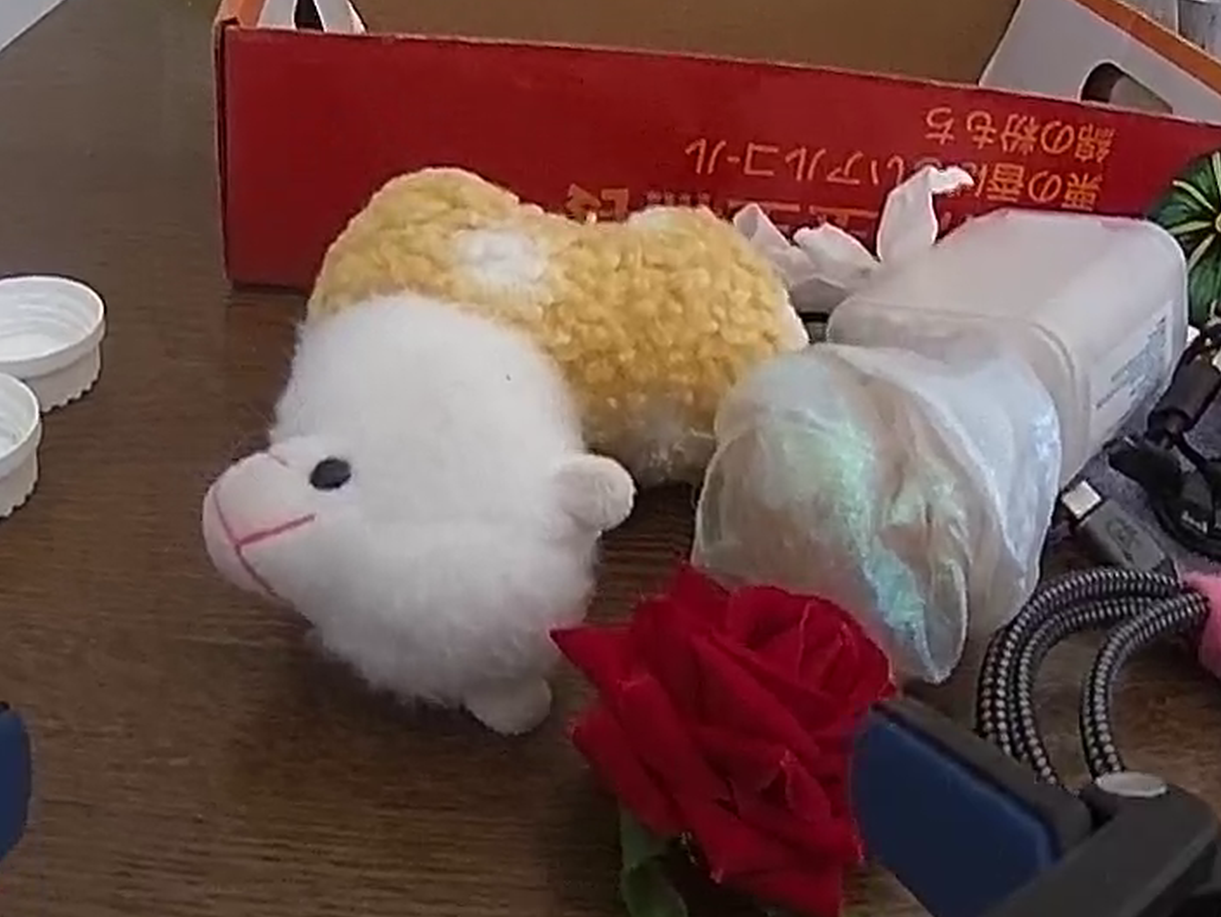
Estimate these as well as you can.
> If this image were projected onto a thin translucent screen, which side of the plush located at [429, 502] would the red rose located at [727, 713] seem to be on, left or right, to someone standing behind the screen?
left
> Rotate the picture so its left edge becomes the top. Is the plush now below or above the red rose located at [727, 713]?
above
